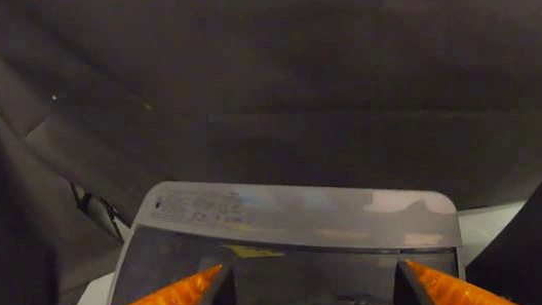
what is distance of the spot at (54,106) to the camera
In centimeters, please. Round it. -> 66 cm.
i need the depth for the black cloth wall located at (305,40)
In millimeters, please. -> 454 mm.
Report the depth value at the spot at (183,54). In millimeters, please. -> 510 mm.
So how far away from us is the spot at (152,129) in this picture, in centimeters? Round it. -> 67 cm.
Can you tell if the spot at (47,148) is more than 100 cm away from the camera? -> No.
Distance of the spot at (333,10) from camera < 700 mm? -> Yes.
